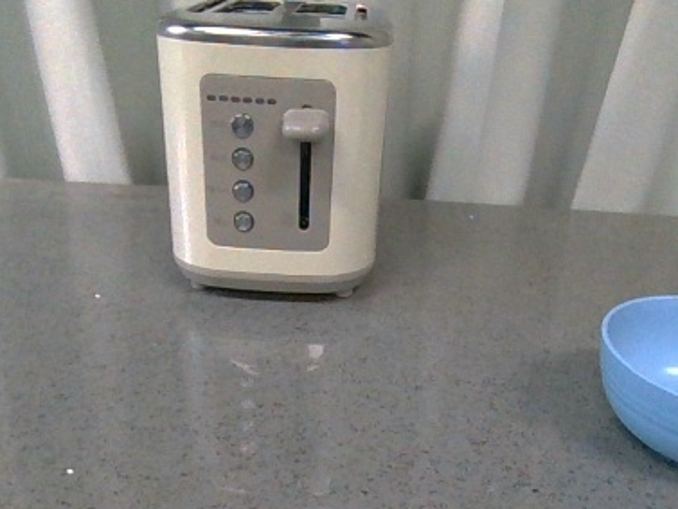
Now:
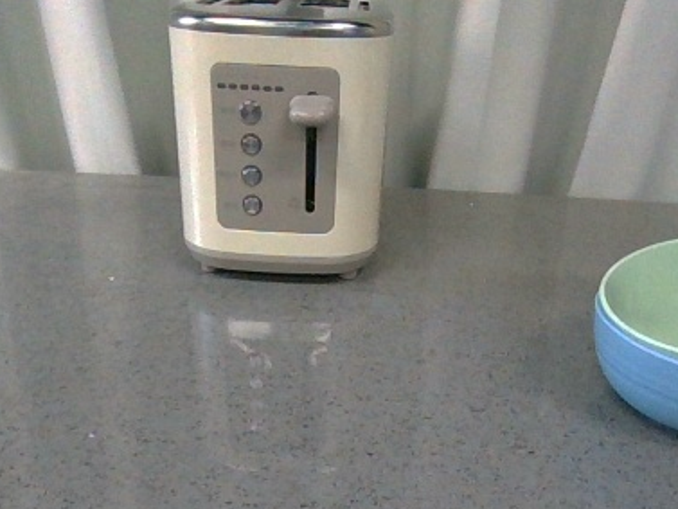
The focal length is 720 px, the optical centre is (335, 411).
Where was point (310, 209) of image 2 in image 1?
[304, 226]
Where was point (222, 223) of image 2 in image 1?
[212, 240]
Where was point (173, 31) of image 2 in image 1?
[162, 40]
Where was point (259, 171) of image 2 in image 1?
[251, 187]
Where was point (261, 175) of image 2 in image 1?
[253, 190]
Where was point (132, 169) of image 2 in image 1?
[121, 178]
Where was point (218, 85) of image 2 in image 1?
[208, 97]
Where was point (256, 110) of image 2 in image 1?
[247, 123]
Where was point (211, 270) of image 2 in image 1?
[200, 288]
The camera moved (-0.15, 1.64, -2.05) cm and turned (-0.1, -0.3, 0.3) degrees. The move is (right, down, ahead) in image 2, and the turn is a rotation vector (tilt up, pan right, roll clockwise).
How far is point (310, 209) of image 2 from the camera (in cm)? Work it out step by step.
Match in image 1: (304, 226)
Lens distortion: small
Without the rotation = (304, 226) rotated by (0.1, 0.3, -0.3) degrees = (307, 225)
Disparity in y = 225 − 209 = 16 px
Pixels from centre = 225 − 411 = -186 px
Depth = (focal length × move down − pixels from centre × move ahead) ÷ disparity = (720 × 1.64 − (-186) × (-2.05)) ÷ 16 = (1180.8 − 381.3) ÷ 16 = 799.5 ÷ 16 = 50.0 cm
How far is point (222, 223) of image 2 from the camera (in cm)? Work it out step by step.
Match in image 1: (212, 240)
Lens distortion: small
Without the rotation = (212, 240) rotated by (0.1, 0.3, -0.3) degrees = (215, 239)
Disparity in y = 239 − 223 = 16 px
Pixels from centre = 239 − 411 = -172 px
Depth = (focal length × move down − pixels from centre × move ahead) ÷ disparity = (720 × 1.64 − (-172) × (-2.05)) ÷ 16 = (1180.8 − 352.6) ÷ 16 = 828.2 ÷ 16 = 51.8 cm
